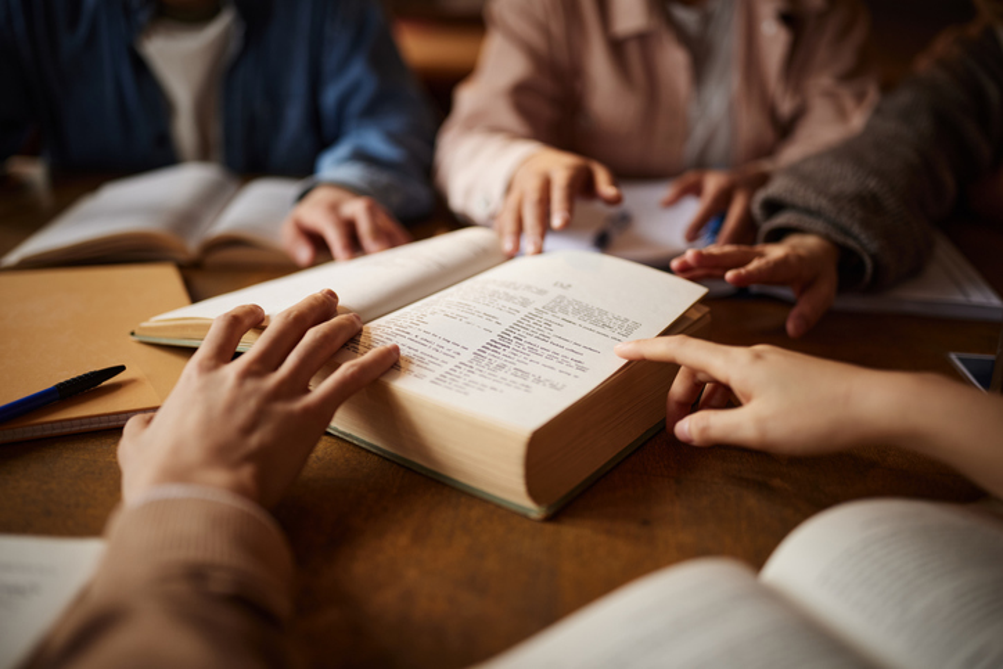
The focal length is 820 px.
The distance of the open book seen at (491, 358) from the book page seen at (527, 334) is about 3.4 centimeters.
The distance of the spot at (283, 427) from the spot at (39, 572) is about 13.0 centimeters.
The distance of the spot at (653, 416) from the spot at (317, 356) is about 21.2 centimeters.
The camera is separated from the spot at (39, 572) by 39.0 centimeters.
Measured from the camera, the book page seen at (527, 334) is 50.4 centimeters away.
The z-distance from the camera to the open book seen at (491, 358) is 48.1 centimeters.
The range from the camera to the spot at (653, 416) is 52.3 centimeters.
